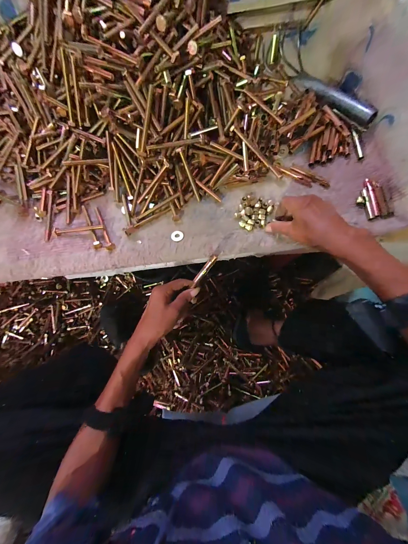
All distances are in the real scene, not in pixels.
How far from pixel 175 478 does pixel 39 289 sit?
31.85 inches

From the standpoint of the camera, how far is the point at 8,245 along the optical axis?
0.438m

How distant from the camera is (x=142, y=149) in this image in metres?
0.375

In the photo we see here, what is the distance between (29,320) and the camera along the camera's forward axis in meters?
0.759

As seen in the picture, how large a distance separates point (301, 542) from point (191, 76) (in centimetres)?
65.0

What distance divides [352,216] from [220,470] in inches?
19.46

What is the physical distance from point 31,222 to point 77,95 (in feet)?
0.859

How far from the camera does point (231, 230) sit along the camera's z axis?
0.423 m

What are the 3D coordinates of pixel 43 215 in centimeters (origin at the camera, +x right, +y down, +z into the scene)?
(-33.9, -11.8, 44.7)

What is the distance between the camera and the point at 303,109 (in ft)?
1.457

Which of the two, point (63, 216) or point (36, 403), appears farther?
point (36, 403)

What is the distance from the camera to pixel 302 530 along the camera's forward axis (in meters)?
0.219

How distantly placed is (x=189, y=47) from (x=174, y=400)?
35.06 inches

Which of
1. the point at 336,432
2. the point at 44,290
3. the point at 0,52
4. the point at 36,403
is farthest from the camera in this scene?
the point at 44,290

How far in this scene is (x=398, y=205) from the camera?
40.7cm

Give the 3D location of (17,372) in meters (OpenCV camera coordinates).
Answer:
(-0.628, 0.338, 0.715)

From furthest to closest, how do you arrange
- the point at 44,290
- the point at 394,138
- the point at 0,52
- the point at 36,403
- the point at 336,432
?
the point at 44,290 → the point at 36,403 → the point at 0,52 → the point at 394,138 → the point at 336,432

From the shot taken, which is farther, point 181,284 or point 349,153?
point 349,153

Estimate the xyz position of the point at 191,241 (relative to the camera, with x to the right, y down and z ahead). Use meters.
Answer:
(-0.024, -0.061, 0.420)

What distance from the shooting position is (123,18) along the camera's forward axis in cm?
34.3

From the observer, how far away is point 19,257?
1.423 feet

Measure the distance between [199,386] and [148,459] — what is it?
0.382 metres
